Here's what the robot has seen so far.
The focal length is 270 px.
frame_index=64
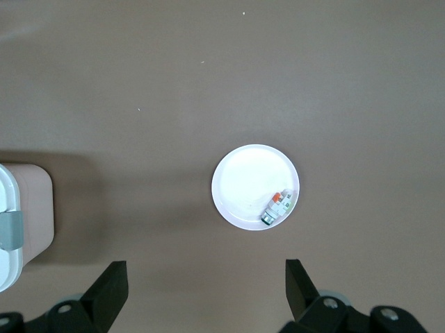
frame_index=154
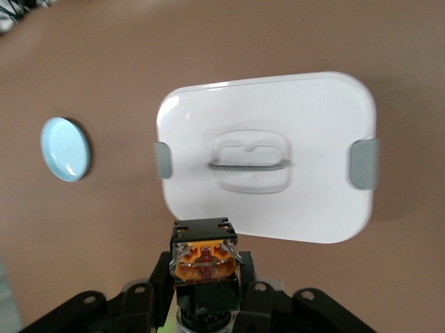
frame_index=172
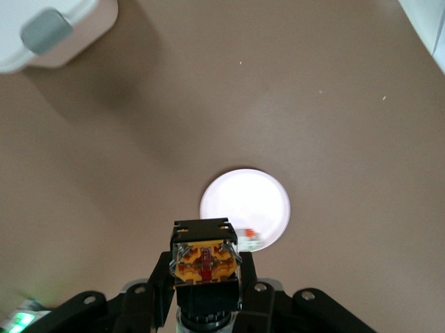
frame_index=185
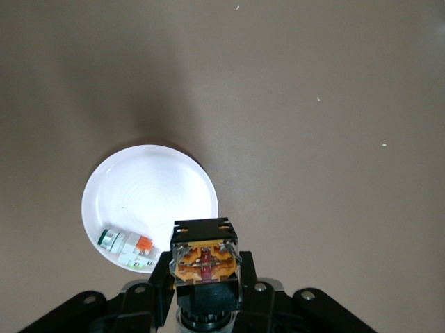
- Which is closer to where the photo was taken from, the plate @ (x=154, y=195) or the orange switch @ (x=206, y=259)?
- The orange switch.
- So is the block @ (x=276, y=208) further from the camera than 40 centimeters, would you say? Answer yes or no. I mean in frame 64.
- Yes.
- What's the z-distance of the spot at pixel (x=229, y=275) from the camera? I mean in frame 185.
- 13.3 centimeters.
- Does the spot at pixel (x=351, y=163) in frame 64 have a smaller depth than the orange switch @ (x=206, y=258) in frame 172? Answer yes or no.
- No.
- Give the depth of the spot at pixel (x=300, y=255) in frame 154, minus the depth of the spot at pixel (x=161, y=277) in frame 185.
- 43.9 centimeters.
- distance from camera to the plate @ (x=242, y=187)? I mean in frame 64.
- 58.2 centimeters.
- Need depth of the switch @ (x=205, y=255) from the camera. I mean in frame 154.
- 13.6 centimeters.
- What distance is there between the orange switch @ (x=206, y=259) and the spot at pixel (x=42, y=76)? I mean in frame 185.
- 34.9 centimeters.
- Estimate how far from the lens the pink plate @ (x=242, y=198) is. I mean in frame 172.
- 57.0 centimeters.
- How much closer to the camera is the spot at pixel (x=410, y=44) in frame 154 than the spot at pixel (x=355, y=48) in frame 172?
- 9.2 centimeters.
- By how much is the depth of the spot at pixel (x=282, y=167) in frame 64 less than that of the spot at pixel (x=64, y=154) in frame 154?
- 23.0 centimeters.
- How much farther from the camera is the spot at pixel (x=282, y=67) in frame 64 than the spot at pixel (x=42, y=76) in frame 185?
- 21.2 centimeters.
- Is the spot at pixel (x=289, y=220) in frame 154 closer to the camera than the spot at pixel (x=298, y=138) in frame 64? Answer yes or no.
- Yes.
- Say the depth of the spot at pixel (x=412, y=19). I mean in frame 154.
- 41.5 centimeters.
